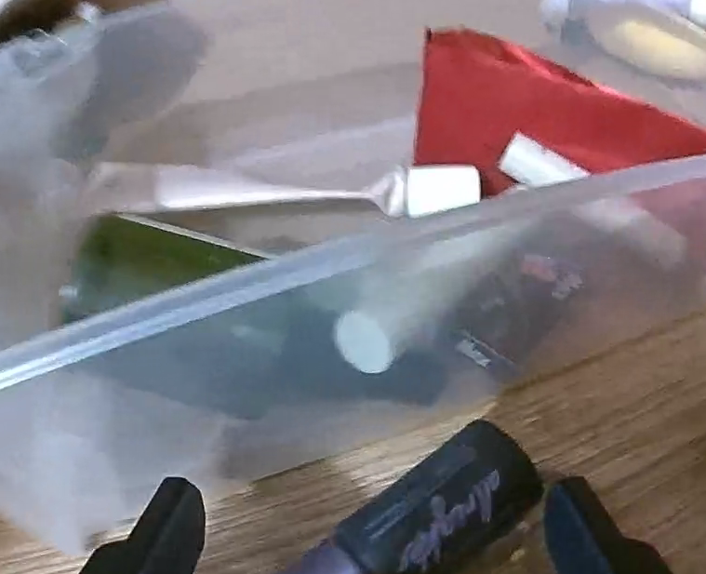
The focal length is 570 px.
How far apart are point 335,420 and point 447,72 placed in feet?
0.407

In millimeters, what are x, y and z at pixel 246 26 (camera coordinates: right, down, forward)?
(-42, -103, 206)

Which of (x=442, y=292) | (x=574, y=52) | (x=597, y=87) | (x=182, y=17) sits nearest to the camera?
(x=442, y=292)

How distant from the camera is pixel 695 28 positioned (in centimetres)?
18.0

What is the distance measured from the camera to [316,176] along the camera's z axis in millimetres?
232

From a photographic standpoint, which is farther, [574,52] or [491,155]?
[574,52]

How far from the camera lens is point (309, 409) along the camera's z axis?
126 millimetres

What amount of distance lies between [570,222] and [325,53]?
15.7 cm

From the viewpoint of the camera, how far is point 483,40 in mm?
189

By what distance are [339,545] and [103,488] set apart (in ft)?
0.184

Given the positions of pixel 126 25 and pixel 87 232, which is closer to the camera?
pixel 87 232

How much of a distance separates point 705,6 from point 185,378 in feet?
0.914

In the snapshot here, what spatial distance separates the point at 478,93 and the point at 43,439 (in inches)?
6.54

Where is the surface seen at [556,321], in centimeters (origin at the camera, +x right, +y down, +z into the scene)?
(5.2, 0.8, 13.9)

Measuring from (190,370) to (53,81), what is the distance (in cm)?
15.7

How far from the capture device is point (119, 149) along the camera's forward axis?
0.729ft

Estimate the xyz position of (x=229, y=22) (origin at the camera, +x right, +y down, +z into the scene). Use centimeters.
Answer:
(-4.8, -10.3, 20.2)

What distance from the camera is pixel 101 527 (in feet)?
0.430

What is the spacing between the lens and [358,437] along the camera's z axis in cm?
14.6

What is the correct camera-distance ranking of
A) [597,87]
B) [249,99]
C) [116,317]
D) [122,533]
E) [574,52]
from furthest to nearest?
[574,52] > [249,99] > [597,87] > [122,533] > [116,317]

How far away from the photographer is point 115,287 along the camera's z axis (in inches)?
4.74

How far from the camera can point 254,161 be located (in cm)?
24.0
